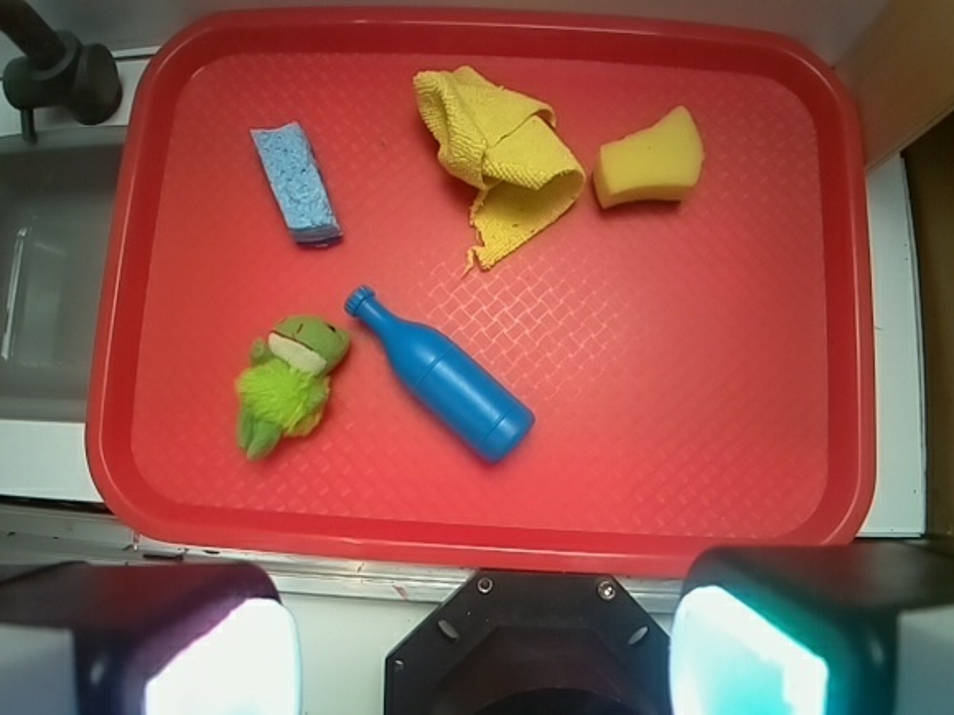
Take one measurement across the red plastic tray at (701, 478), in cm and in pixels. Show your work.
True size ≈ 42.7 cm
Opposite edges: (107, 269), (870, 309)
Size in pixels = √((870 - 107)² + (309 - 269)²) = 764 px
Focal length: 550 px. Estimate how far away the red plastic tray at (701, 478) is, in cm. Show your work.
Distance = focal length × true size / size in pixels = 550 × 42.7 / 764 = 30.7 cm
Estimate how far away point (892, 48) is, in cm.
26.6
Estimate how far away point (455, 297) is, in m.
0.305
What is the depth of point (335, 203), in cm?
31.1
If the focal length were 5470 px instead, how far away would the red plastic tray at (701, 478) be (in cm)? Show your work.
Distance = focal length × true size / size in pixels = 5470 × 42.7 / 764 = 305.7 cm
